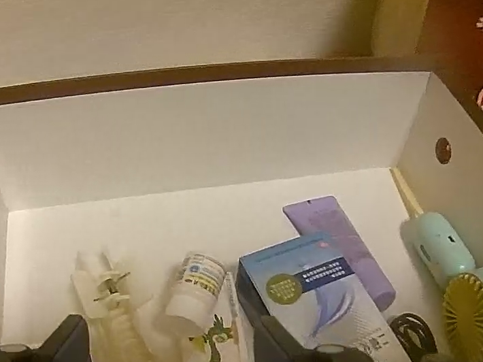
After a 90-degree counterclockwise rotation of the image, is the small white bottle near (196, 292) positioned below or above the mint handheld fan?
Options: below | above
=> below
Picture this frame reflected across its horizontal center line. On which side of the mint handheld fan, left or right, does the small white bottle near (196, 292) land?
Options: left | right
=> left
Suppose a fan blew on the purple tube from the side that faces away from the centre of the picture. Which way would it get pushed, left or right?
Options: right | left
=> left
